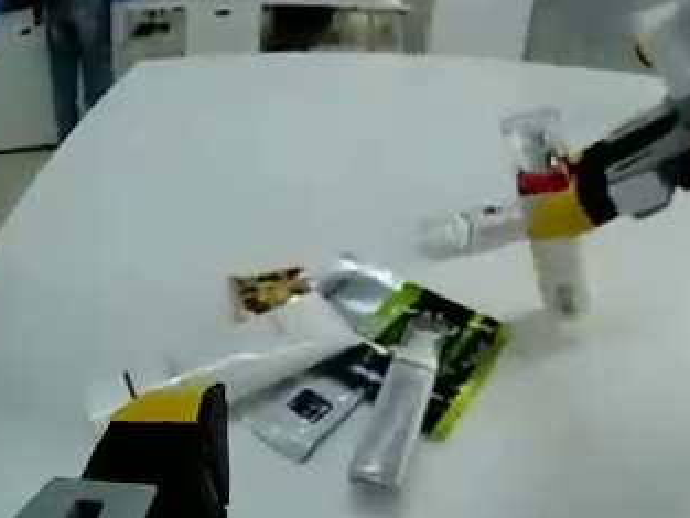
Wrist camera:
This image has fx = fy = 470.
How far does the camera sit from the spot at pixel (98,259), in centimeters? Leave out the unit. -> 39.6
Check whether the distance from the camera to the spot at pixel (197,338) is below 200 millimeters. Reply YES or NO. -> NO
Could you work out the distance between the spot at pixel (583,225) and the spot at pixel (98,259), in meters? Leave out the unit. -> 0.404
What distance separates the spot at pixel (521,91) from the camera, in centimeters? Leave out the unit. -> 88.1
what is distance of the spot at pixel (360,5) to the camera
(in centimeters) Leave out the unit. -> 219.7
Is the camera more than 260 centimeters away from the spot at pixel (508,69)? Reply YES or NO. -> NO
